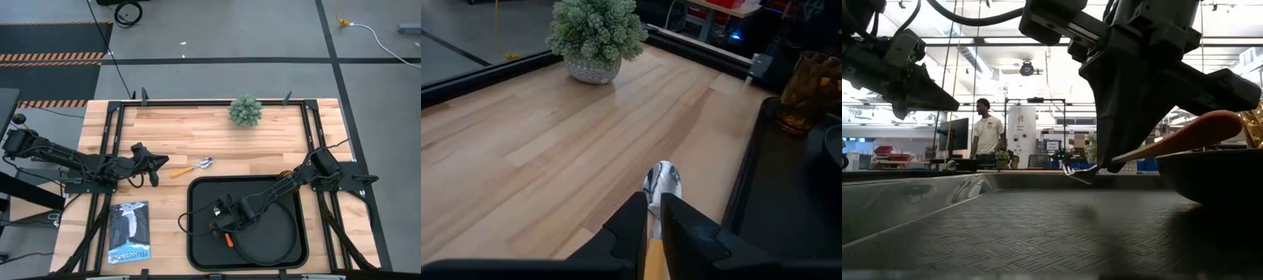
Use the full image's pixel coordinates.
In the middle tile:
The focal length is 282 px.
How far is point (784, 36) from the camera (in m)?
0.545
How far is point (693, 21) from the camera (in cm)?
298.8
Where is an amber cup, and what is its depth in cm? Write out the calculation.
Location: (815, 80)
Edges: (794, 134), (834, 56)
Size in pixels = √((834 − 794)² + (134 − 56)²) = 88 px
True size ≈ 13.3 cm
Depth = focal length × true size ÷ size in pixels = 282 × 13.3 ÷ 88 = 42.6 cm
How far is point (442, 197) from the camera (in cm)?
24.9
